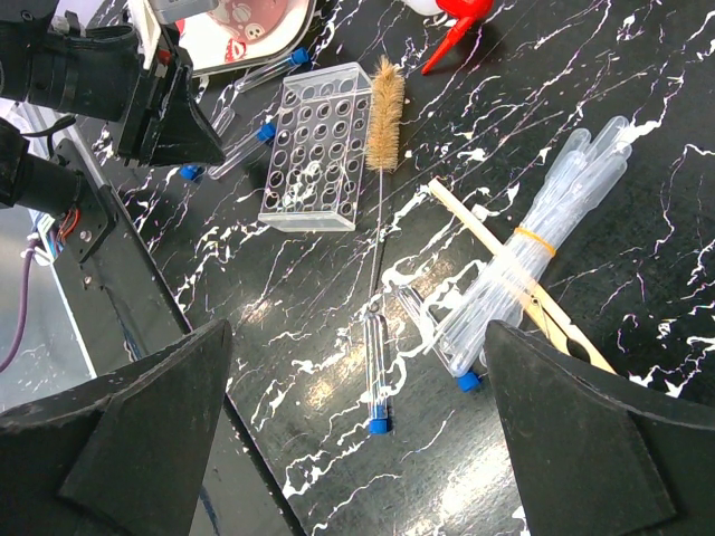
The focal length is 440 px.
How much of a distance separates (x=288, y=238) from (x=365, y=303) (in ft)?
0.326

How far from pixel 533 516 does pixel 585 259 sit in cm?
20.6

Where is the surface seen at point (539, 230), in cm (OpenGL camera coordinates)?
(10.6, 2.5, -26.0)

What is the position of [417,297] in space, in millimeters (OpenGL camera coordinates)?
(40, -18, -321)

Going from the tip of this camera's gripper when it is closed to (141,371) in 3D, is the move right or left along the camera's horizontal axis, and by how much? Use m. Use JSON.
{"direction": "left", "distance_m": 0.048}

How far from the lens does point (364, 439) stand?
1.037 feet

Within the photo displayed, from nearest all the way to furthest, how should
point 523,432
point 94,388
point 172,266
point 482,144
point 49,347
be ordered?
1. point 94,388
2. point 523,432
3. point 482,144
4. point 172,266
5. point 49,347

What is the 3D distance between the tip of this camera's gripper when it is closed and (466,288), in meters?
0.174

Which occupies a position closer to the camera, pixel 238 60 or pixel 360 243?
pixel 360 243

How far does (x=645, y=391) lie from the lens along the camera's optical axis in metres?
0.085

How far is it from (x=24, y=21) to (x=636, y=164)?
0.363 m

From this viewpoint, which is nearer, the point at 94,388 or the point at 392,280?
the point at 94,388

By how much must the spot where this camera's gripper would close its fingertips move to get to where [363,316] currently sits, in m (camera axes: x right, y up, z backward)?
(0.003, -0.014, -0.189)

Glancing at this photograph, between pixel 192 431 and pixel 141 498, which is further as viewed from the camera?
pixel 192 431

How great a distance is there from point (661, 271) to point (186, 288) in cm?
39.6

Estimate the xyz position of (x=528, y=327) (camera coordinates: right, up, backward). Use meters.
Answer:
(0.107, -0.035, -0.278)

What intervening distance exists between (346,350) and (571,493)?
0.257 meters

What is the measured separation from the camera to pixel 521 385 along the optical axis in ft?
0.377

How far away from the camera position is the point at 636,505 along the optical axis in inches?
2.66

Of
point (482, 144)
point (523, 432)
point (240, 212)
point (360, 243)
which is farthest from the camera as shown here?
point (240, 212)

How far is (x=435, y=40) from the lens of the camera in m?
0.362

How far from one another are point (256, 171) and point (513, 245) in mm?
264

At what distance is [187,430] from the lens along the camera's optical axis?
4.36 inches

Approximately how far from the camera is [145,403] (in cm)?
9.0

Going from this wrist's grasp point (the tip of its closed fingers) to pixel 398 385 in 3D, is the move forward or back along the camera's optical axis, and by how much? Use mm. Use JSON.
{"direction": "forward", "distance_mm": 165}

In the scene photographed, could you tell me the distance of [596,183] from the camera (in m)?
0.251

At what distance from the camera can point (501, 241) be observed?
0.301 metres
